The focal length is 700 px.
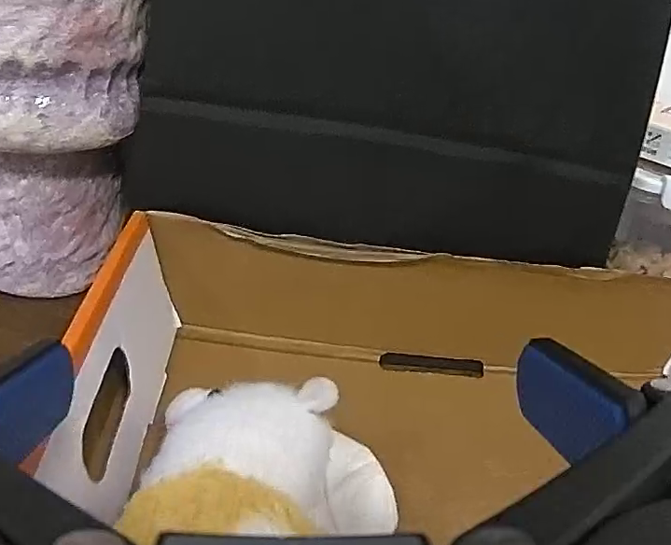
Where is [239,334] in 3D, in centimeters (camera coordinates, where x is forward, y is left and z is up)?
(37.1, 5.1, -3.4)

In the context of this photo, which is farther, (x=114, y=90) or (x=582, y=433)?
(x=114, y=90)

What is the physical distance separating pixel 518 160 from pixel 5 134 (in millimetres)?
255

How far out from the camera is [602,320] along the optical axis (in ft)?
1.229

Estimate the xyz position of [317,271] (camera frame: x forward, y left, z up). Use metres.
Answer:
(0.354, 0.009, 0.001)

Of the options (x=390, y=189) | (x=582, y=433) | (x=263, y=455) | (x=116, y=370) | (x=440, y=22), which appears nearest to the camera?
(x=582, y=433)

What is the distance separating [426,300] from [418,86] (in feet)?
0.364

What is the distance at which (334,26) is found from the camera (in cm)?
30.9

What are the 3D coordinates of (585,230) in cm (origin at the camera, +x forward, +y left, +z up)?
(35.4, -13.3, 2.0)

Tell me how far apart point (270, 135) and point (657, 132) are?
0.713ft

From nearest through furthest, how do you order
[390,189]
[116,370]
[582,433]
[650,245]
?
[582,433]
[116,370]
[390,189]
[650,245]

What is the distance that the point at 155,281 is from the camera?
0.337 metres

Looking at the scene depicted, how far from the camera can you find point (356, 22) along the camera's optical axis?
0.309 metres

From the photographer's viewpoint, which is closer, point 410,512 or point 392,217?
point 410,512

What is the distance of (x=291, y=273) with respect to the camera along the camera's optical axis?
1.162ft

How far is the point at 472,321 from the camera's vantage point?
371 mm

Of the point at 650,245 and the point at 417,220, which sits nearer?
the point at 417,220

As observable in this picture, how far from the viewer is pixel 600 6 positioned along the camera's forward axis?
30.0 cm

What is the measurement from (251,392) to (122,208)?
0.182 metres

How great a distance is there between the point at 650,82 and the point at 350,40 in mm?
153

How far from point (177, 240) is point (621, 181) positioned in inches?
9.06

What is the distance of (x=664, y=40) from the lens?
30.3 centimetres

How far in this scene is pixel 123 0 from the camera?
31.4 centimetres
